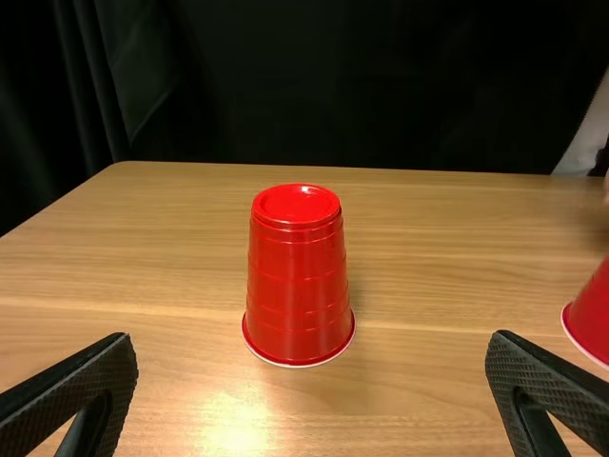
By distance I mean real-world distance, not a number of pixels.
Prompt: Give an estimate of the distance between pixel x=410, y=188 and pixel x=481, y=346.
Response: 29.7 cm

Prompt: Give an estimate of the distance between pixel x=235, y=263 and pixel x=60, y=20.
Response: 53.8 cm

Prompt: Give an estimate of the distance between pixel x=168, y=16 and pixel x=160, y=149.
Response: 22.9 cm

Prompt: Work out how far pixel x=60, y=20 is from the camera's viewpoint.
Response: 59.7 cm

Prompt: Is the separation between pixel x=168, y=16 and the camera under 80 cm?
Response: yes

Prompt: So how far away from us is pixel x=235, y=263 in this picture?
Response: 38.7 cm

